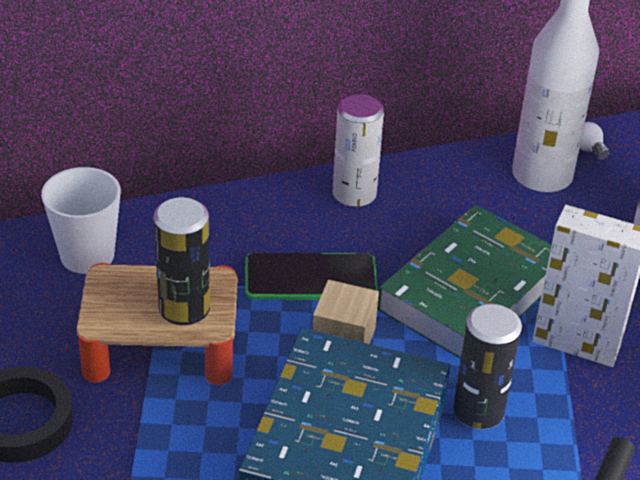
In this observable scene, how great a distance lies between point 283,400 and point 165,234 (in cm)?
19.8

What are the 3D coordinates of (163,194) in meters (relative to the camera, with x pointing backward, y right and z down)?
(-1.671, -0.188, -0.055)

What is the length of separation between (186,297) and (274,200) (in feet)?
1.024

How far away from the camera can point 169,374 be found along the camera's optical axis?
1.451 meters

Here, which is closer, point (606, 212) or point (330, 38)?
point (606, 212)

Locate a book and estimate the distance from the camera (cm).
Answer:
[466,277], 152.8 cm

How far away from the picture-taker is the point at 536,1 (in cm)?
185.5

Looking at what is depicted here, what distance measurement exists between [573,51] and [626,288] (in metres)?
0.311

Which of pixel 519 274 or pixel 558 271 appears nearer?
pixel 558 271

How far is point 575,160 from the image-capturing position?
5.556ft

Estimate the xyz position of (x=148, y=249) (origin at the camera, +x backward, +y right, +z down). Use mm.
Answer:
(-1597, -197, 11)

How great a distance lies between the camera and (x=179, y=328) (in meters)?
1.417

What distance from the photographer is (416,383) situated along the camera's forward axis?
4.516 ft

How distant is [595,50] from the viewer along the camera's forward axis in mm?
1590

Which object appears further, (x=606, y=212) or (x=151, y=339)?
(x=606, y=212)

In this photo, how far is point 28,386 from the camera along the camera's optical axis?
1.421 m

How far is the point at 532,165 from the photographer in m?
1.684

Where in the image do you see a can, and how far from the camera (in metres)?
(357,150), 1.604 metres

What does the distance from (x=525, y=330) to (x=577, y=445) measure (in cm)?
16.2
